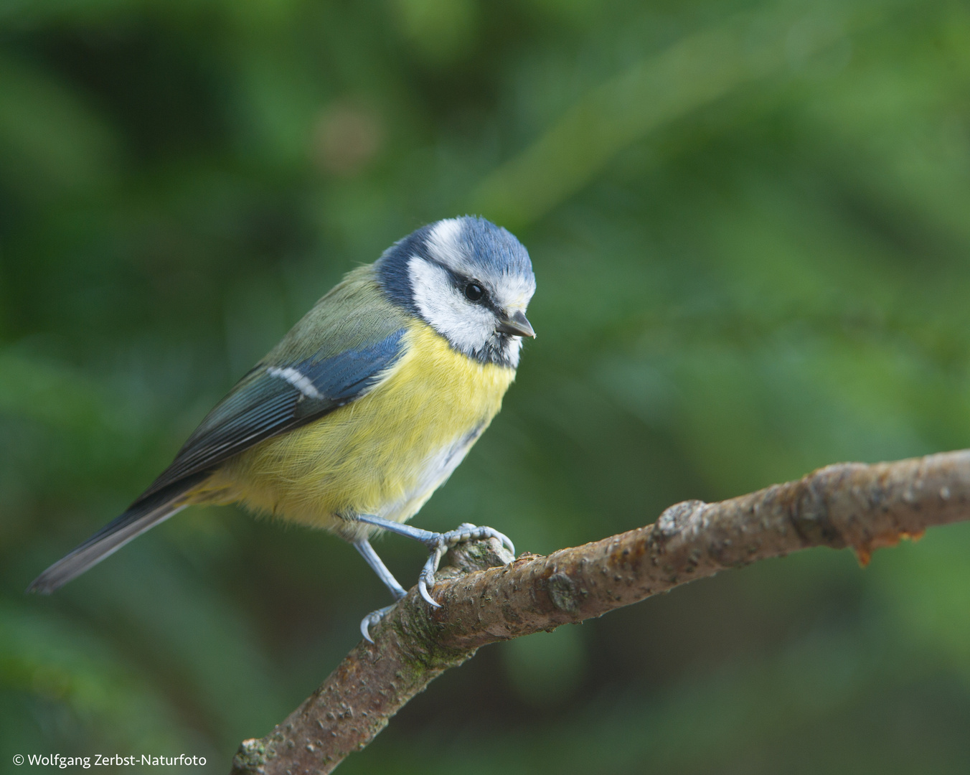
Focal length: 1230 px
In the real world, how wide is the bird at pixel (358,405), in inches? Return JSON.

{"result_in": 2.1}

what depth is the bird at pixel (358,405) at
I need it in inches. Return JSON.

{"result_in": 8.1}

